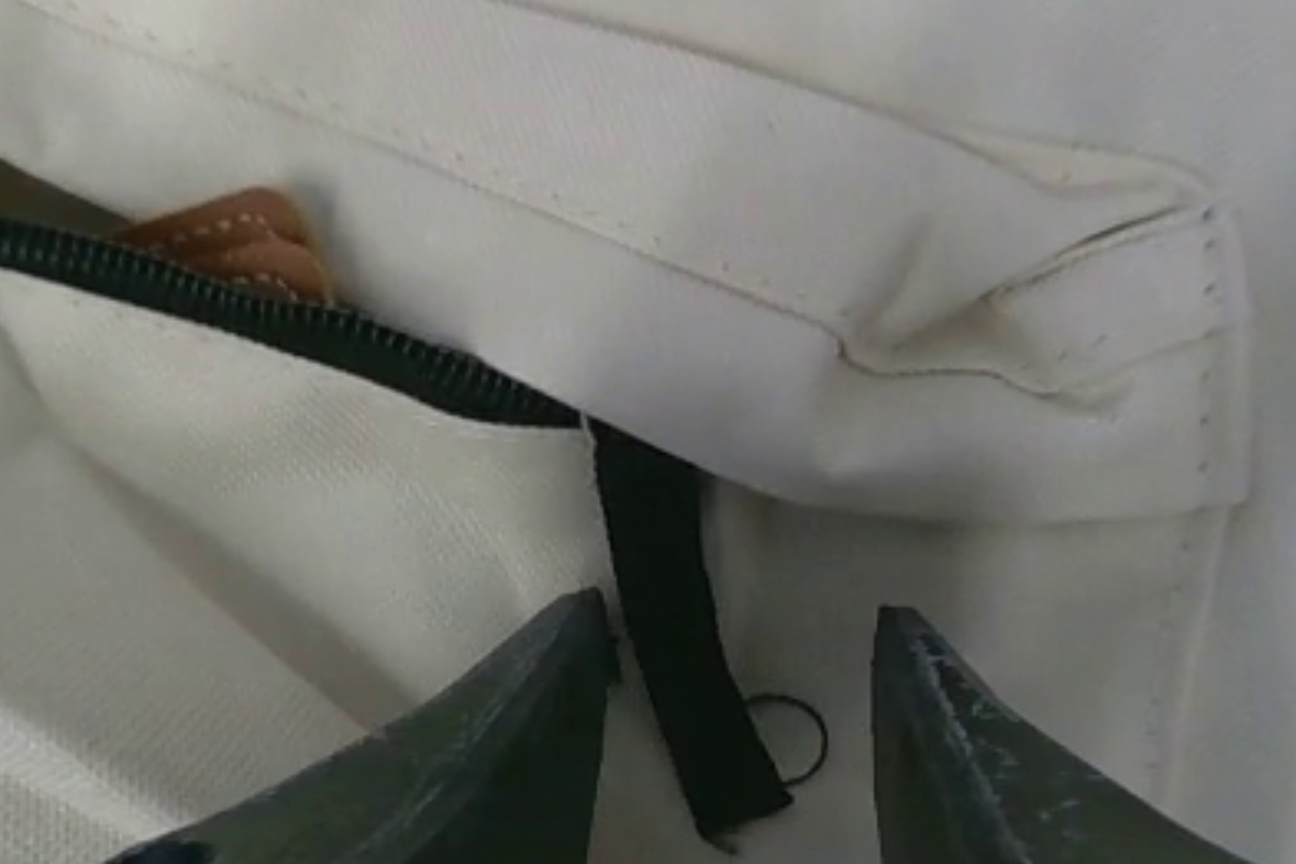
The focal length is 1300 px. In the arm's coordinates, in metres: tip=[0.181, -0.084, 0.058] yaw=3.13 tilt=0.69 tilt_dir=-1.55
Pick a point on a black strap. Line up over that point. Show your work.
Black strap: pixel (651, 496)
Spot straight below the gripper: (738, 633)
Error right in the image ≈ -0.009 m
Error up in the image ≈ 0.018 m
Image right, in the arm's axes = (cos(yaw), sin(yaw)) = (cos(3.13), sin(3.13)) = (-1.000, 0.012)
Image up, in the arm's axes = (-sin(yaw), cos(yaw)) = (-0.012, -1.000)
Move = error right × image right + error up × image up = -0.009 × (-1.000, 0.012) + 0.018 × (-0.012, -1.000) = (0.009, -0.018) m
New position = tip + move = (0.181, -0.084) + (0.009, -0.018) = (0.190, -0.102) m
Length of the move = √(0.009² + (-0.018)²) = 0.02012 m
Lined up before the move (within 0.02 m)? 0.02012 ≥ 0.02, so no
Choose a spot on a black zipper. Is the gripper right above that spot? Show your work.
Black zipper: pixel (328, 338)
Spot straight below the gripper: (738, 633)
Error right in the image ≈ -0.042 m
Error up in the image ≈ 0.035 m
Image right, in the arm's axes = (cos(yaw), sin(yaw)) = (cos(3.13), sin(3.13)) = (-1.000, 0.012)
Image up, in the arm's axes = (-sin(yaw), cos(yaw)) = (-0.012, -1.000)
Move = error right × image right + error up × image up = -0.042 × (-1.000, 0.012) + 0.035 × (-0.012, -1.000) = (0.042, -0.036) m
New position = tip + move = (0.181, -0.084) + (0.042, -0.036) = (0.223, -0.120) m
Length of the move = √(0.042² + (-0.036)²) = 0.055 m
Lined up (within 0.02 m)? 0.055 ≥ 0.02, so no
